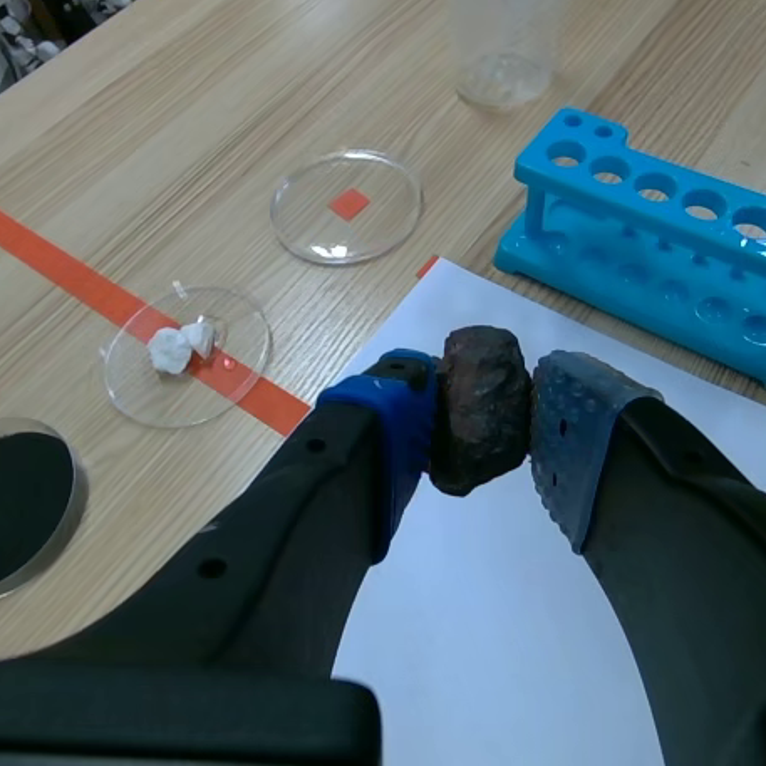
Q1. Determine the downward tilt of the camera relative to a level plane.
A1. 58 deg

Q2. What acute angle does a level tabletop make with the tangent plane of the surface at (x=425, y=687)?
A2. 1 deg

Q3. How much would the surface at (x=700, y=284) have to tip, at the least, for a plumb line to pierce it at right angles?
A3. 5 deg

